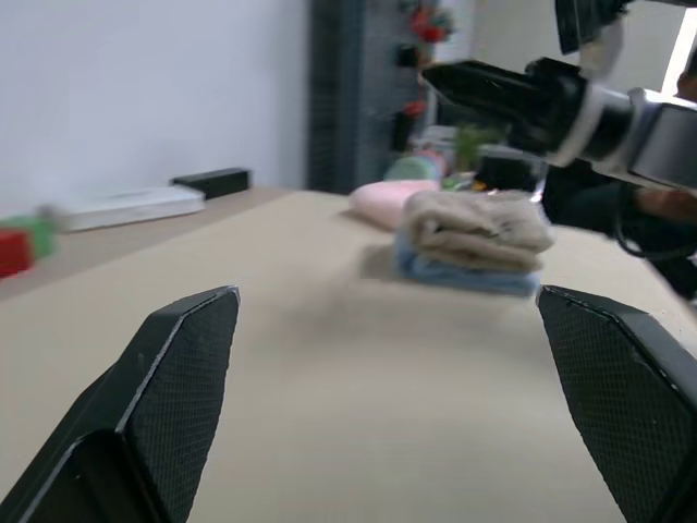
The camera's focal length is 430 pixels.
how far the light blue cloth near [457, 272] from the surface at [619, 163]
Around 7.9 in.

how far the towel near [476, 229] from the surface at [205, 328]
Around 15.8 in.

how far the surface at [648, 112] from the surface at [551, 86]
Around 2.5 in.

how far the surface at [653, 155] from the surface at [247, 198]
Around 25.5 in.

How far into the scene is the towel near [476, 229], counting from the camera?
Roughly 17.6 in.

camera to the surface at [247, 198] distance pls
31.1 in from the camera.

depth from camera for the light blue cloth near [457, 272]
The camera is 18.0 in from the light blue cloth near [457, 272].

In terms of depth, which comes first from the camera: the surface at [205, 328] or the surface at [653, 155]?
The closer one is the surface at [205, 328].

